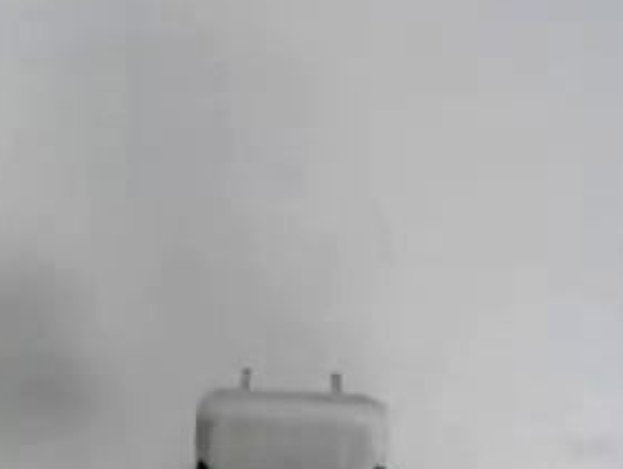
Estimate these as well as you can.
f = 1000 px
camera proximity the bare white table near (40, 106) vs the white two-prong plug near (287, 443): the white two-prong plug
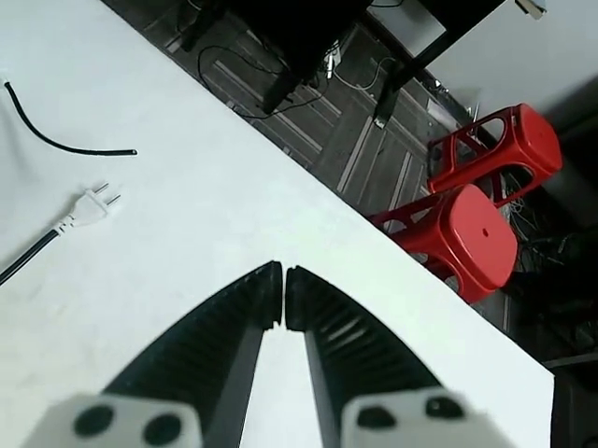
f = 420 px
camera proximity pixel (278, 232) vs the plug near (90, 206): the plug near (90, 206)
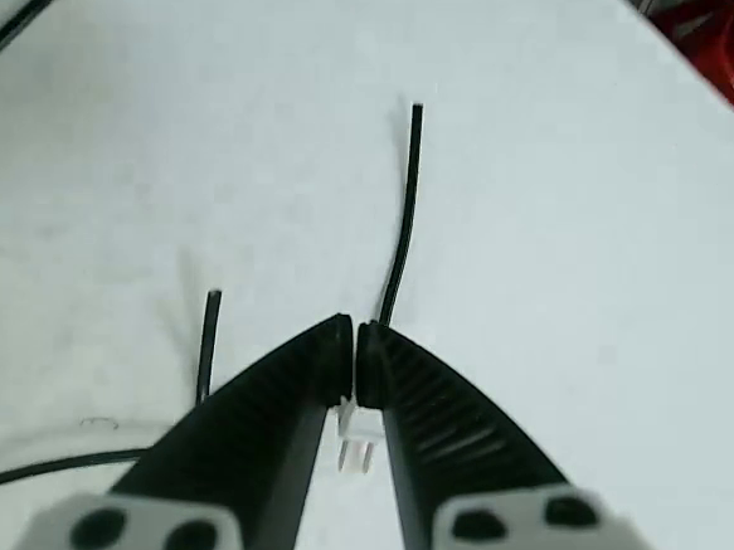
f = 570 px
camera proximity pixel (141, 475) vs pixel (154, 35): pixel (141, 475)
